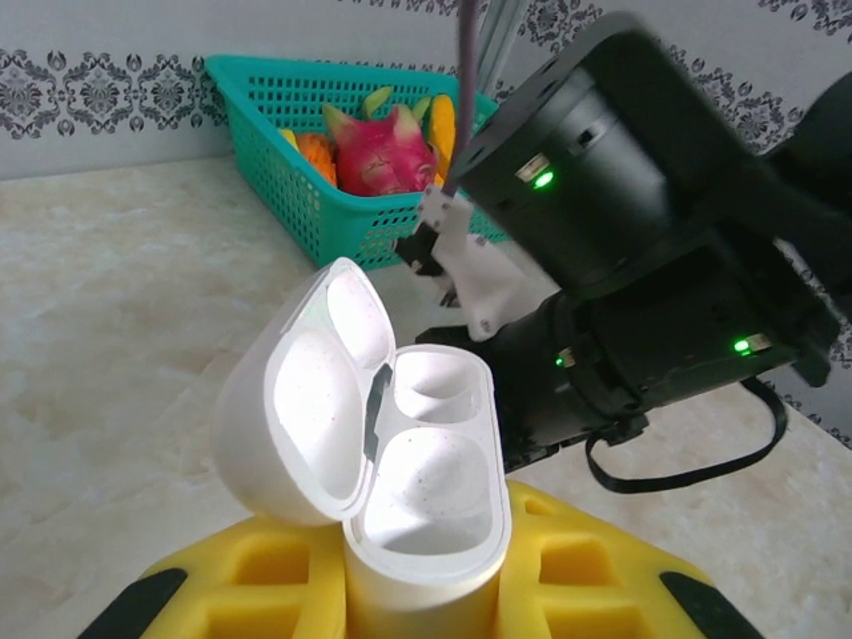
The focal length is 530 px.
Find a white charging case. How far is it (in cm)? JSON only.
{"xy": [356, 431], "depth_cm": 7.3}
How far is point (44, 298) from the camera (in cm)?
36.5
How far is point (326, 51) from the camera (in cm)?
58.7
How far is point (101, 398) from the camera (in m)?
0.324
